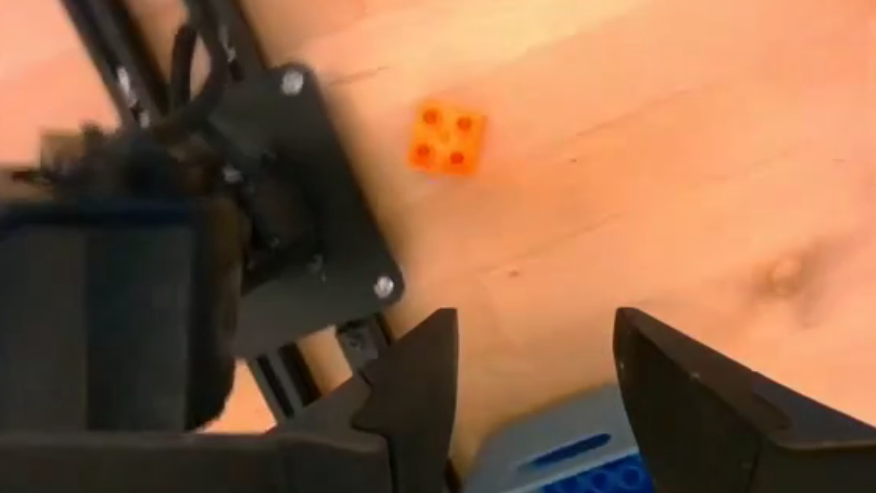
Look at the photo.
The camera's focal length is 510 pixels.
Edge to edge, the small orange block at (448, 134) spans 3.7 centimeters.
